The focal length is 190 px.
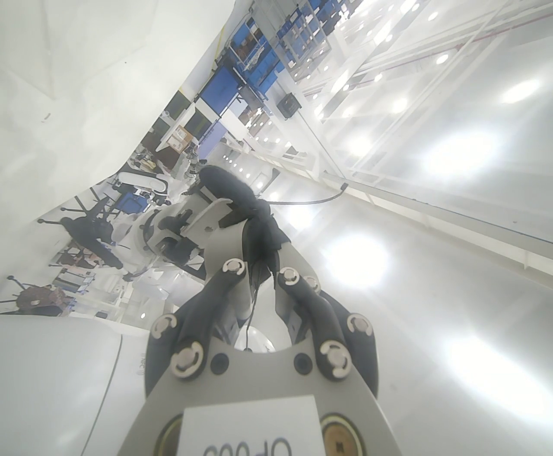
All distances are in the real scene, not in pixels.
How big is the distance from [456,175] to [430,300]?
207.3 centimetres

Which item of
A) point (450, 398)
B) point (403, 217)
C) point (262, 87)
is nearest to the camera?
point (450, 398)

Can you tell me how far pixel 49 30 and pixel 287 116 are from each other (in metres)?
5.944

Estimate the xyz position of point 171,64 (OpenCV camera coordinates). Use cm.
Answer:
(-19.7, -33.9, 40.2)

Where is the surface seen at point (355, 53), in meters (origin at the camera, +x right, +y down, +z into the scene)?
(2.293, -4.422, 4.920)

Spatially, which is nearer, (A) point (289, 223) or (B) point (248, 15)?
(B) point (248, 15)

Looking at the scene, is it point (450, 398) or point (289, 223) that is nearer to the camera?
point (450, 398)

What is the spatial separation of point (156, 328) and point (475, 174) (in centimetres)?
440.6

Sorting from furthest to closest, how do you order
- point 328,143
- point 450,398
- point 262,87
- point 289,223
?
point 289,223
point 328,143
point 262,87
point 450,398

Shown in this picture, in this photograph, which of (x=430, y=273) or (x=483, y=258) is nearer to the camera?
(x=483, y=258)

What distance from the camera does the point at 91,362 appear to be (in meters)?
0.290

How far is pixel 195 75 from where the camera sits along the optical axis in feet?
13.144

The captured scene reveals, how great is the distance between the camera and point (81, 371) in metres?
0.274

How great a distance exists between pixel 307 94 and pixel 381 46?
79.03 inches

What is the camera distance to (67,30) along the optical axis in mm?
150

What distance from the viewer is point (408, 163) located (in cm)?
390.7

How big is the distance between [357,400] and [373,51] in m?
7.316

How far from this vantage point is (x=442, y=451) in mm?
2217

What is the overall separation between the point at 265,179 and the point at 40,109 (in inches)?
283.41

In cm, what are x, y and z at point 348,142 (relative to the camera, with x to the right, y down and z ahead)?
(231.2, -235.1, 540.2)

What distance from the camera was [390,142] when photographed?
4389 millimetres

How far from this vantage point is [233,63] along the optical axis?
15.150 ft

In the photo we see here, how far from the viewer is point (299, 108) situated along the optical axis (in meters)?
5.214
